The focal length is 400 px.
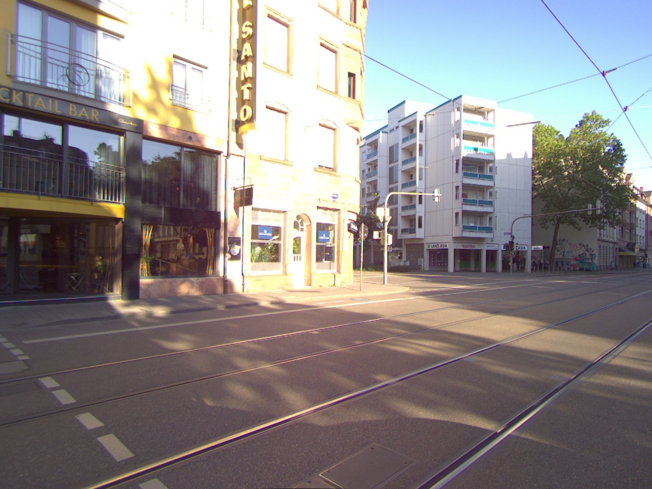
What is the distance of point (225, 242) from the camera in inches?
567

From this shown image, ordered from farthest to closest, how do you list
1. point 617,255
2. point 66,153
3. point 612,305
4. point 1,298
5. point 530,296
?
point 617,255 > point 530,296 > point 612,305 > point 66,153 > point 1,298

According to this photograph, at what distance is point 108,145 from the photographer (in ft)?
38.8

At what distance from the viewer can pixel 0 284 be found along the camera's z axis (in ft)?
36.7

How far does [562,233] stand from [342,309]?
60.1 metres

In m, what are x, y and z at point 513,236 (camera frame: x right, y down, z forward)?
(22.13, -0.85, 48.80)

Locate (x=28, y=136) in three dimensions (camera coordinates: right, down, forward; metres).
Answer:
(-7.97, -2.77, 10.34)

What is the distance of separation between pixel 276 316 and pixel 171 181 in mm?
6606

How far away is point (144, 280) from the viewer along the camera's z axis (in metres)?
12.2

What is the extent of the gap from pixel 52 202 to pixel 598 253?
68.4 m

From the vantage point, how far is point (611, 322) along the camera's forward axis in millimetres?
9587

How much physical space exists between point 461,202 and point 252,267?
33.4 metres

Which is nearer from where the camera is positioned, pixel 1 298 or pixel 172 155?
pixel 1 298

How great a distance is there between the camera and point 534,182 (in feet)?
179

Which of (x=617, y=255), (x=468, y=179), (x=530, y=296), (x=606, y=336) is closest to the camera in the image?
(x=606, y=336)

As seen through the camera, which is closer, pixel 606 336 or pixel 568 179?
pixel 606 336

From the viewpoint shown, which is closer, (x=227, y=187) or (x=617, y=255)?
(x=227, y=187)

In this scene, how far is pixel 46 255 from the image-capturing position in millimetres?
16408

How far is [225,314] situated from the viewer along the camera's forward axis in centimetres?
959

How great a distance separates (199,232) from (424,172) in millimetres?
38004

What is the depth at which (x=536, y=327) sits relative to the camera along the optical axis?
8.64 meters

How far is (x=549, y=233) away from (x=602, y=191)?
9.02 metres

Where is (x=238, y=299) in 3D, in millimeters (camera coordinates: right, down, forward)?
(-2673, 1613, 12037)
